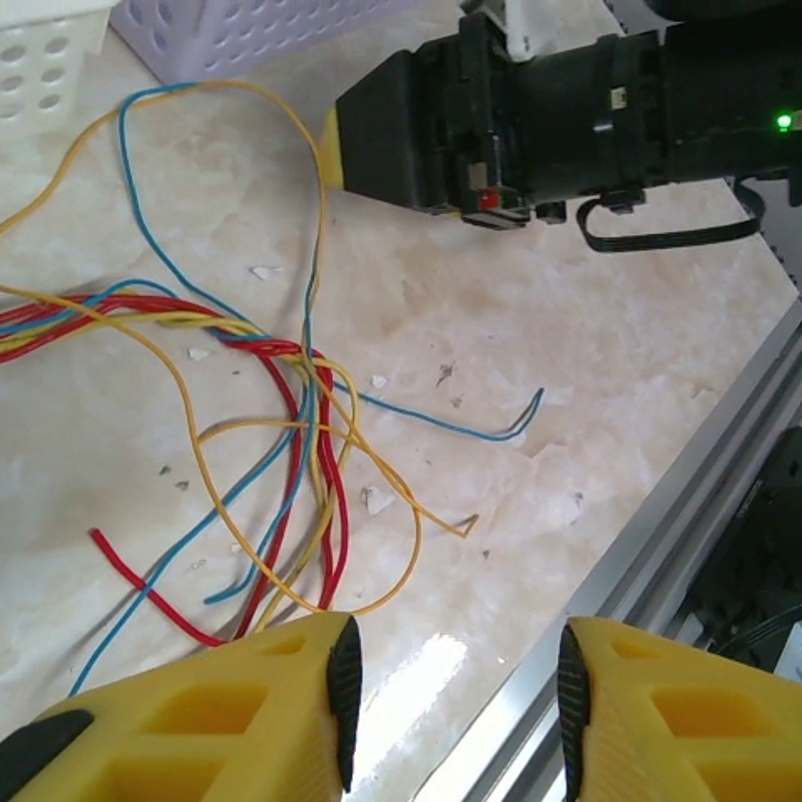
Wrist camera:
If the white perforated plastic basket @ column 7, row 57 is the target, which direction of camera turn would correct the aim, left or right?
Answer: left
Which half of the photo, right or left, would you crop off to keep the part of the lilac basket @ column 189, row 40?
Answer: right
